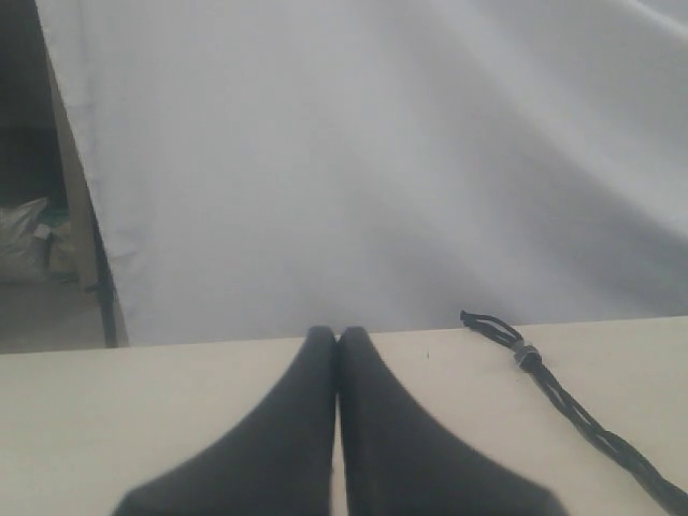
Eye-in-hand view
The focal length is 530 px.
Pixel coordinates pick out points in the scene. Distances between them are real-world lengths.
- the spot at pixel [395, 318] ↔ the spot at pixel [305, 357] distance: 793 mm
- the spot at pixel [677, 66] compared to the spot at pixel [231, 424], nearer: the spot at pixel [231, 424]
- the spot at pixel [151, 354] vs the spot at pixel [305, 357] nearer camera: the spot at pixel [305, 357]
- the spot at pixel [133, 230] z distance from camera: 807 mm
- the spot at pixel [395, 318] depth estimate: 876 mm
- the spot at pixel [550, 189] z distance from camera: 820 mm
